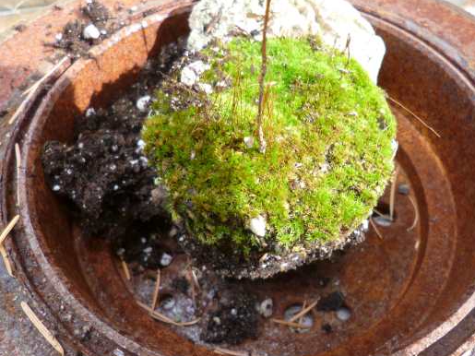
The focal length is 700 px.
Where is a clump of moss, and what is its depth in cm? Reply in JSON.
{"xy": [294, 160], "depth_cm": 23.8}
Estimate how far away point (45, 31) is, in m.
0.28
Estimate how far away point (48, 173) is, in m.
0.26
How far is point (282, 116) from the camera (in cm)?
24.6
